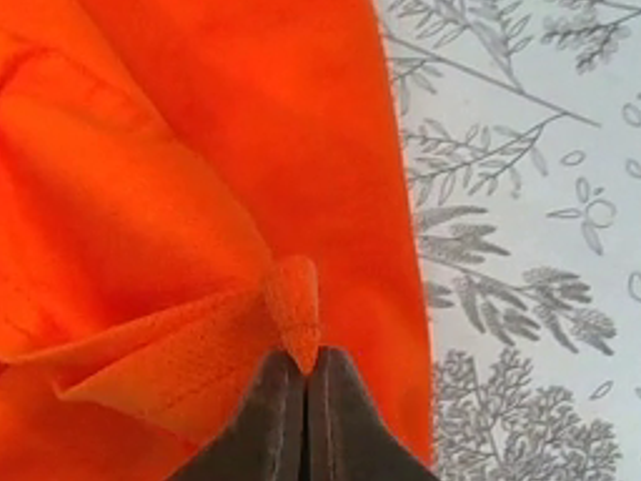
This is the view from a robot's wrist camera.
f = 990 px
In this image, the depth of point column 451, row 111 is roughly 28.1 centimeters.
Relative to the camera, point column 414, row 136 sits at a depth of 28.1 centimeters.
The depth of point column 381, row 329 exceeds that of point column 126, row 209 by 4.3 centimeters.
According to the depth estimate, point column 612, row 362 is 28.5 centimeters from the camera.
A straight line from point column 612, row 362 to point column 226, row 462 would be 21.1 centimeters long.
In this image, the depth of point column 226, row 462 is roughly 9.7 centimeters.
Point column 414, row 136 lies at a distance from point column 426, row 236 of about 2.9 centimeters.
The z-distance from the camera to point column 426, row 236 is 28.3 centimeters.
